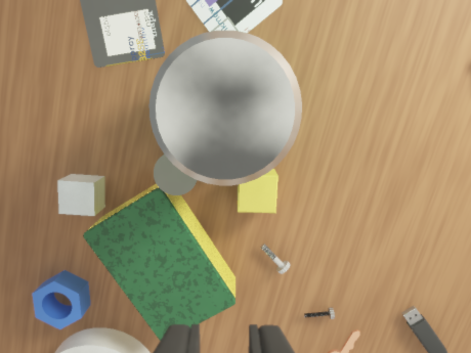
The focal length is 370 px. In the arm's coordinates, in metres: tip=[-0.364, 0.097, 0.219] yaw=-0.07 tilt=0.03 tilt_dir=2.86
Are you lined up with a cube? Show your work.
Cube: pixel (258, 194)
Going straight down, the gripper lands at: (231, 177)
Error right in the picture ≈ 0.020 m
Error up in the picture ≈ -0.007 m
Picture right, in the arm's axes = (cos(yaw), sin(yaw)) = (cos(-0.07), sin(-0.07)) = (0.998, -0.070)
Picture up, in the arm's axes = (-sin(yaw), cos(yaw)) = (0.070, 0.998)
Move = error right × picture right + error up × picture up = 0.020 × (0.998, -0.070) + (-0.007) × (0.070, 0.998) = (0.019, -0.008) m
Target = tip + move = (-0.364, 0.097) + (0.019, -0.008) = (-0.345, 0.089) m
Length of the move = √(0.019² + (-0.008)²) = 0.021 m
Lined up (within 0.02 m)? 0.021 ≥ 0.02, so no
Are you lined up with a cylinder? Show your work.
Cylinder: pixel (172, 178)
Going straight down, the gripper lands at: (231, 177)
Error right in the picture ≈ -0.040 m
Error up in the picture ≈ 0.009 m
Picture right, in the arm's axes = (cos(yaw), sin(yaw)) = (cos(-0.07), sin(-0.07)) = (0.998, -0.070)
Picture up, in the arm's axes = (-sin(yaw), cos(yaw)) = (0.070, 0.998)
Move = error right × picture right + error up × picture up = -0.040 × (0.998, -0.070) + 0.009 × (0.070, 0.998) = (-0.039, 0.012) m
Target = tip + move = (-0.364, 0.097) + (-0.039, 0.012) = (-0.403, 0.109) m
Length of the move = √((-0.039)² + 0.012²) = 0.041 m
Lined up (within 0.02 m)? 0.041 ≥ 0.02, so no
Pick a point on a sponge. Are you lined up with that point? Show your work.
Sponge: pixel (163, 260)
Going straight down, the gripper lands at: (231, 177)
Error right in the picture ≈ -0.049 m
Error up in the picture ≈ -0.054 m
Picture right, in the arm's axes = (cos(yaw), sin(yaw)) = (cos(-0.07), sin(-0.07)) = (0.998, -0.070)
Picture up, in the arm's axes = (-sin(yaw), cos(yaw)) = (0.070, 0.998)
Move = error right × picture right + error up × picture up = -0.049 × (0.998, -0.070) + (-0.054) × (0.070, 0.998) = (-0.053, -0.050) m
Target = tip + move = (-0.364, 0.097) + (-0.053, -0.050) = (-0.417, 0.047) m
Length of the move = √((-0.053)² + (-0.050)²) = 0.073 m
Lined up (within 0.02 m)? 0.073 ≥ 0.02, so no
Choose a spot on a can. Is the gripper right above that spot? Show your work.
Can: pixel (225, 107)
Going straight down, the gripper lands at: (231, 177)
Error right in the picture ≈ -0.002 m
Error up in the picture ≈ 0.058 m
Picture right, in the arm's axes = (cos(yaw), sin(yaw)) = (cos(-0.07), sin(-0.07)) = (0.998, -0.070)
Picture up, in the arm's axes = (-sin(yaw), cos(yaw)) = (0.070, 0.998)
Move = error right × picture right + error up × picture up = -0.002 × (0.998, -0.070) + 0.058 × (0.070, 0.998) = (0.002, 0.058) m
Target = tip + move = (-0.364, 0.097) + (0.002, 0.058) = (-0.362, 0.155) m
Length of the move = √(0.002² + 0.058²) = 0.058 m
Lined up (within 0.02 m)? 0.058 ≥ 0.02, so no
